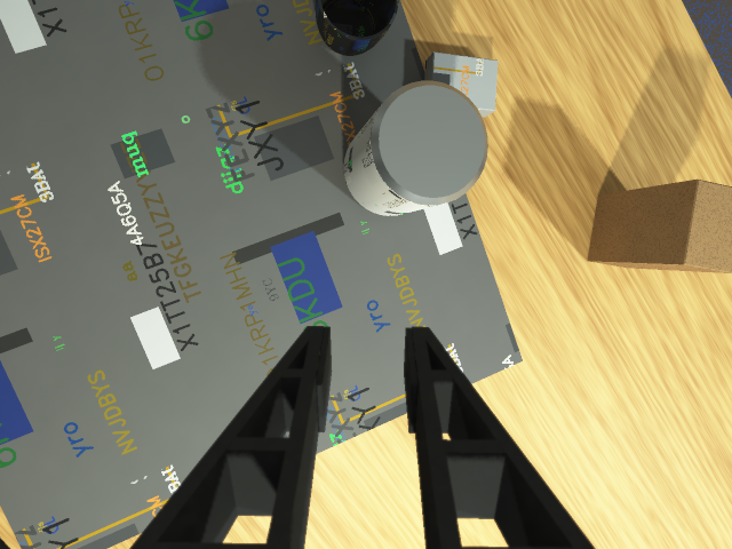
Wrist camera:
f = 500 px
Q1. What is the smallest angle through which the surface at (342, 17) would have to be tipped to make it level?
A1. 0 deg.

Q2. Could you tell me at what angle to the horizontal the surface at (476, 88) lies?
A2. 0 deg.

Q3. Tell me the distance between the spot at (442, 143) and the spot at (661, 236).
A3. 18.9cm.

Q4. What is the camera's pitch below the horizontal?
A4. 78 deg.

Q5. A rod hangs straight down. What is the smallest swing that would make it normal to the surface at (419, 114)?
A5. 0 deg.

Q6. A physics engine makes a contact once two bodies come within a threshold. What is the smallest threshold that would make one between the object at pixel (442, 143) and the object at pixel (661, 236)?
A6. 15.4cm.

